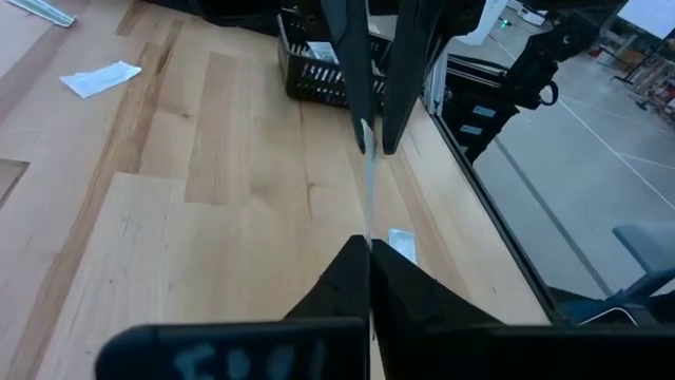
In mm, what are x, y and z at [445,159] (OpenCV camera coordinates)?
(117, -37, 380)

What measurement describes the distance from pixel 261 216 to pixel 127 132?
117mm

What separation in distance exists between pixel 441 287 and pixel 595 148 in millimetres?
3656

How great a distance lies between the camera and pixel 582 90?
390.3cm

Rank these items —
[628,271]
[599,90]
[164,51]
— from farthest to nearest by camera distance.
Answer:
[599,90], [628,271], [164,51]

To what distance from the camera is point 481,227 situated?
317 mm

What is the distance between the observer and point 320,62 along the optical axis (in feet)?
1.062

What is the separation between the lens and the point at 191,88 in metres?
0.309

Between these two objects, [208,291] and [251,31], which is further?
[251,31]

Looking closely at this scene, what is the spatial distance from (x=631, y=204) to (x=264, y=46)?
2980 mm

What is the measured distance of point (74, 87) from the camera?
0.847 feet

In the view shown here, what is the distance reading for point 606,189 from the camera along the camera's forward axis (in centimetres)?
247.3

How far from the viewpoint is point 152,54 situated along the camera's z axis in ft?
1.061

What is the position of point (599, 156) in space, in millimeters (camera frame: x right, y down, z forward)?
(2188, -307, 2853)

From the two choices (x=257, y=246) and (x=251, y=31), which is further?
(x=251, y=31)

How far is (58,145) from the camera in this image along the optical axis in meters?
0.219

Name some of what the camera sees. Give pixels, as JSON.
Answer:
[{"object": "small pale narrow strip", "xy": [367, 190]}]

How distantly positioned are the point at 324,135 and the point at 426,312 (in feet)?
0.920
